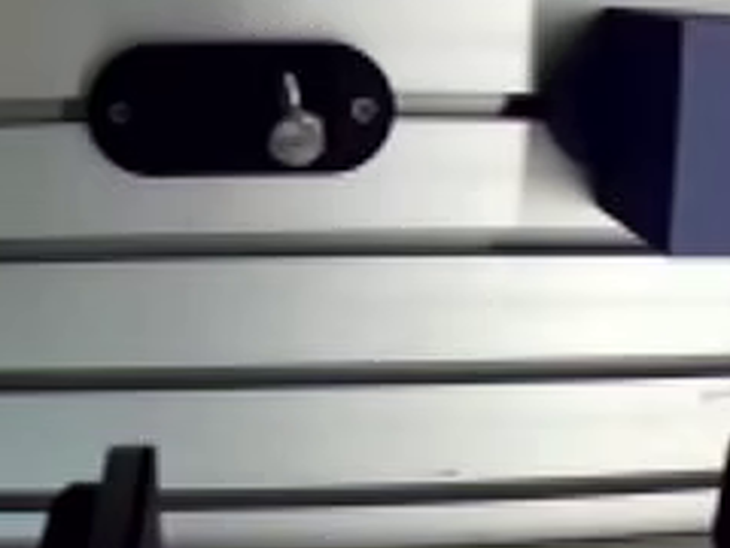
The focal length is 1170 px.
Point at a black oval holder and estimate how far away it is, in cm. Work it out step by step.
Position in the image: (168, 101)
Endpoints: (83, 108), (396, 108)
Size in the image = 396 − 83 = 313 px
True size ≈ 10.7 cm
Distance = focal length × true size ÷ size in the image = 1170 × 10.7 ÷ 313 = 40.0 cm
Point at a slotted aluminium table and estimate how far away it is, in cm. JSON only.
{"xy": [171, 318], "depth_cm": 42.4}
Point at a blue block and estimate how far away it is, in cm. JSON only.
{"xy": [695, 181], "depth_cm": 34.0}
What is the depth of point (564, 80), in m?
0.395
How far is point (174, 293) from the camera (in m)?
0.421
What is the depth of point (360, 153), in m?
0.396
